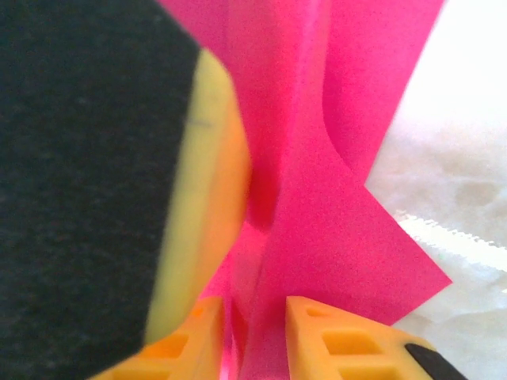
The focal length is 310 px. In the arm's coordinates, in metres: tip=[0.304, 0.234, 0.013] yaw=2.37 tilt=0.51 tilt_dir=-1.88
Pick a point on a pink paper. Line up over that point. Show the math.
Pink paper: at (319, 241)
Going straight down, the gripper lands at: (256, 310)
Gap right in the picture: about 0.019 m
Gap up in the picture: about 0.022 m
Picture right, in the arm's axes = (cos(yaw), sin(yaw)) = (cos(2.37), sin(2.37)) = (-0.717, 0.697)
Picture up, in the arm's axes = (-sin(yaw), cos(yaw)) = (-0.697, -0.717)
Move = gap right * picture right + gap up * picture up = 0.019 * (-0.717, 0.697) + 0.022 * (-0.697, -0.717) = (-0.029, -0.003) m
Target = tip + move = (0.304, 0.234) + (-0.029, -0.003) = (0.275, 0.231) m
Distance to move = sqrt((-0.029)^2 + (-0.003)^2) = 0.029 m
Lined up before the move (within 0.02 m)? 0.029 >= 0.02, so no
